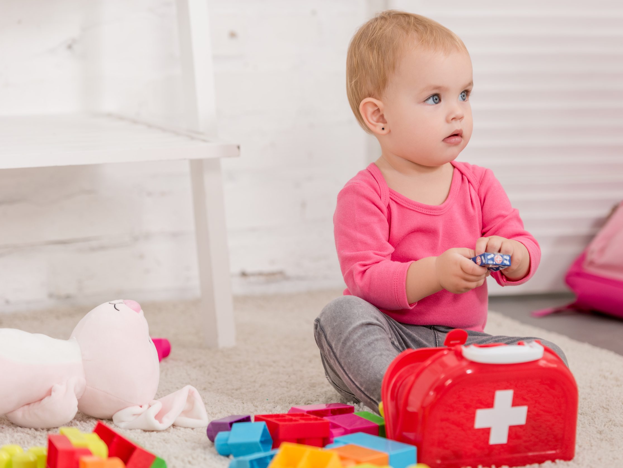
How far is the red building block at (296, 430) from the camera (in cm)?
190.7
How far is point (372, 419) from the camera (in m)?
1.958
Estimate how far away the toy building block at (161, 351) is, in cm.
232.4
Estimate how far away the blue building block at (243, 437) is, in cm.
190.0
